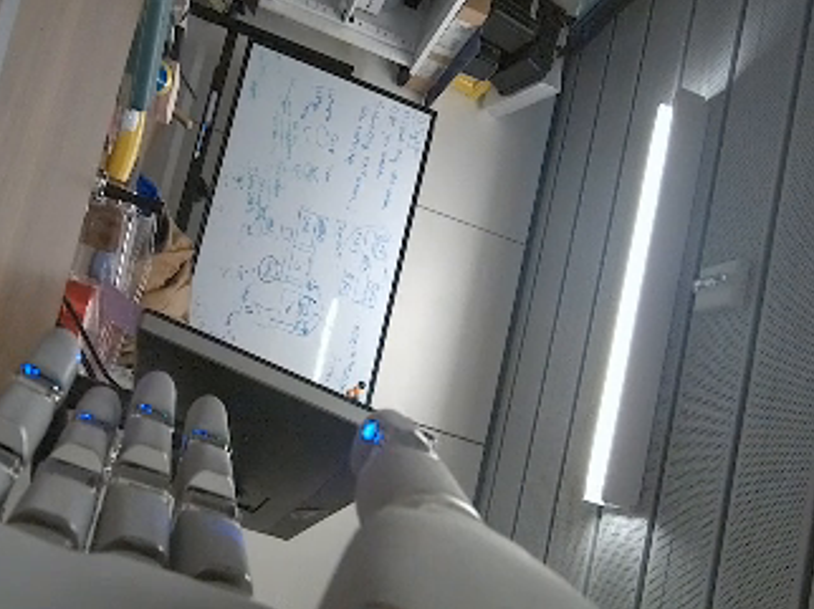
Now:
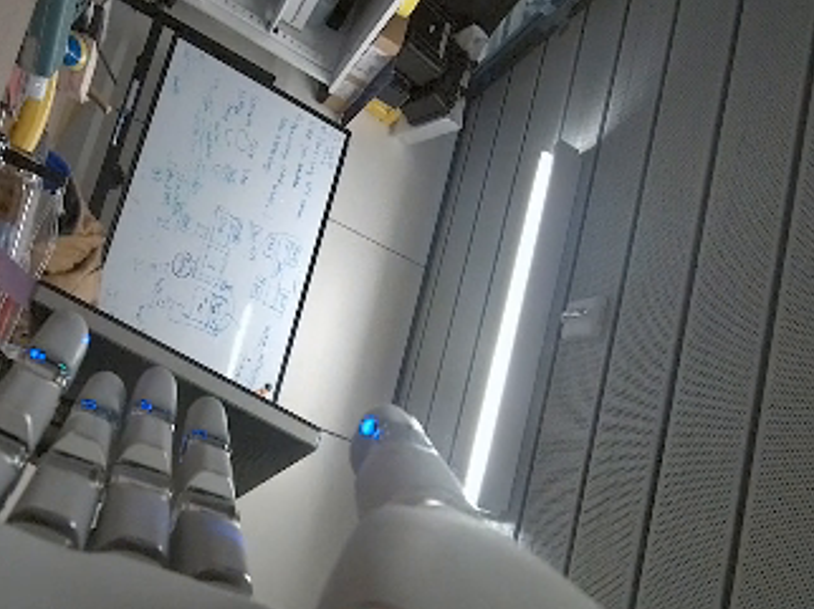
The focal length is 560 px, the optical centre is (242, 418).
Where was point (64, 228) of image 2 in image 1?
[156, 247]
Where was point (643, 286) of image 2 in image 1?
[797, 243]
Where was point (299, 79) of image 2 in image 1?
[377, 65]
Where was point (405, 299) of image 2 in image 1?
[505, 281]
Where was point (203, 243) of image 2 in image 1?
[288, 245]
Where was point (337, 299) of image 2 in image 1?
[431, 288]
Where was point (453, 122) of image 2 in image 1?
[551, 86]
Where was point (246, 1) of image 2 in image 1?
out of view
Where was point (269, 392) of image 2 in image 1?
[361, 390]
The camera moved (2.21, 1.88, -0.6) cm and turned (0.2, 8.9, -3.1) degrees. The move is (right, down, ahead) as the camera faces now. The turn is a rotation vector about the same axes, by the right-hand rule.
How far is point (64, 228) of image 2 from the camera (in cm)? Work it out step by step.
Same point in image 1: (156, 247)
Lens distortion: small, but non-square pixels can throw off triangulation
Depth by eye ≈ 156.2 cm
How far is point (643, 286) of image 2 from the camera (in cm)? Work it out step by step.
Same point in image 1: (797, 243)
Lens distortion: small, but non-square pixels can throw off triangulation
Depth by eye ≈ 162.2 cm
